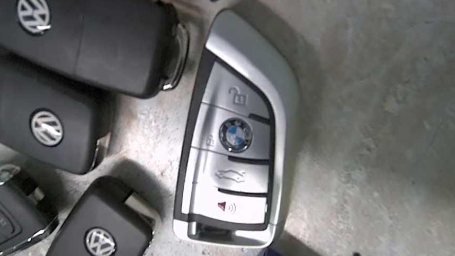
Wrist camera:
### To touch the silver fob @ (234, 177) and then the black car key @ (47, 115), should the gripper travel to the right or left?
left

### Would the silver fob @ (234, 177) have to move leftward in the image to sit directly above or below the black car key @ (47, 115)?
yes

